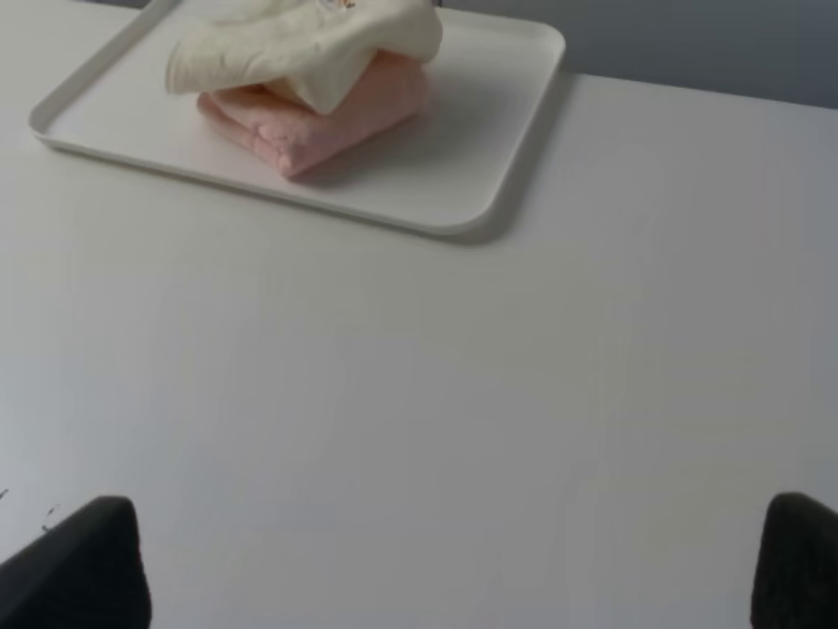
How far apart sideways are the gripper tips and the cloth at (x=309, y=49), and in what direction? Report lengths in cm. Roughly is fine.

Left by 6 cm

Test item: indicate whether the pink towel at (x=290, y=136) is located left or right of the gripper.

Left

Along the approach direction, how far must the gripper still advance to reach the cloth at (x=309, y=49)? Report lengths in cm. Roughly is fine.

43 cm

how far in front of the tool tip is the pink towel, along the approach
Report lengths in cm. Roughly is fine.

44 cm

